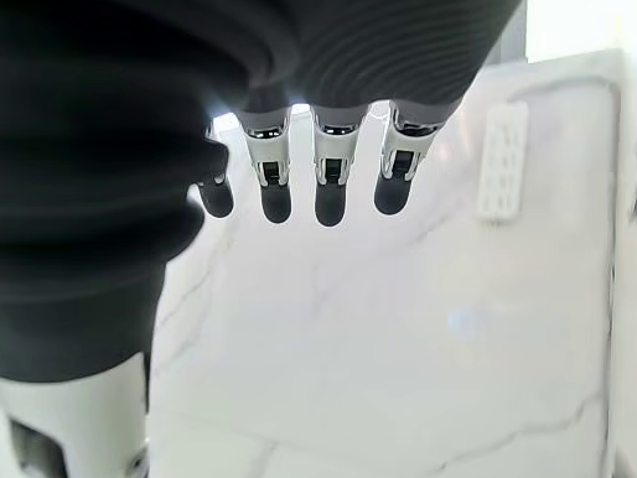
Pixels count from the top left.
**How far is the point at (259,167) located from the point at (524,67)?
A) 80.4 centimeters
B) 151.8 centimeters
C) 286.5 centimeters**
A)

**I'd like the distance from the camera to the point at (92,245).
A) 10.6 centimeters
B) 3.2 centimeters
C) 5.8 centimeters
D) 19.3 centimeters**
C)

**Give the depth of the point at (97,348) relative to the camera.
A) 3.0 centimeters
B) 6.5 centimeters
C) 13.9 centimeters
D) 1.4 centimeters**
B)

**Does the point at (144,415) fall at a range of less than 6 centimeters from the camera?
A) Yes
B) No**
B)

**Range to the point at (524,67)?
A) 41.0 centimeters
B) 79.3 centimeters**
B)

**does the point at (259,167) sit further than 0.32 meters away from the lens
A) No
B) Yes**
A)

